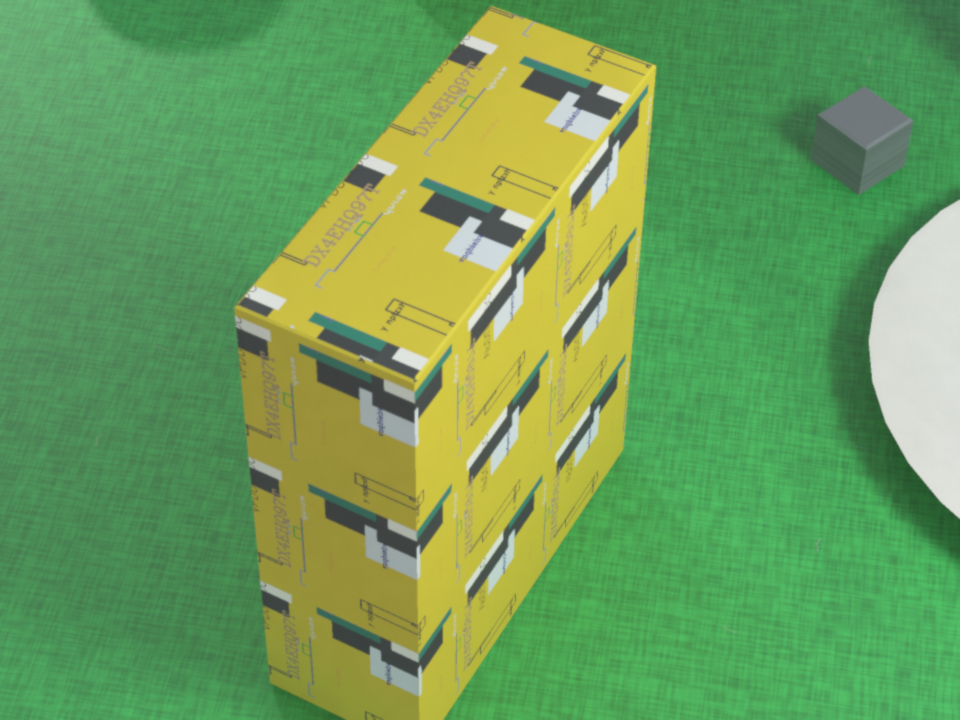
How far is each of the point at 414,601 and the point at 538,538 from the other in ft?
0.360

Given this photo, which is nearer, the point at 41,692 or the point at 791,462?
the point at 41,692

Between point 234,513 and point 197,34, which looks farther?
point 197,34

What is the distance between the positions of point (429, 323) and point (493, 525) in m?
0.130

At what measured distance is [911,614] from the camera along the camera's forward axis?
0.894 m

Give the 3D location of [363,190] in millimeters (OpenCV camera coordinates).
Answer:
(-37, -53, 755)

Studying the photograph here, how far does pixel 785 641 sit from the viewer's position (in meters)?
0.886

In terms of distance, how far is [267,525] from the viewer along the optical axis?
2.616ft

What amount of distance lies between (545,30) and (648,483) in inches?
8.19

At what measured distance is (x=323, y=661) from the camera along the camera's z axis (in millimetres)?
840

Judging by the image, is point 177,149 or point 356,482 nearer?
point 356,482

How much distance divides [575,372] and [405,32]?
315mm

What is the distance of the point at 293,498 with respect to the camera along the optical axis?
2.552 ft

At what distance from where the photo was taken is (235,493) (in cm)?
92.9

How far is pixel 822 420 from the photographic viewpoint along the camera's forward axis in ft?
3.140

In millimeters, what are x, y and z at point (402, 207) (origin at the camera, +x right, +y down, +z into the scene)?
(-24, -48, 750)

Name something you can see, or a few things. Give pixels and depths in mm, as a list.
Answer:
- block (861, 140): 1024 mm

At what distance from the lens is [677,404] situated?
962 mm
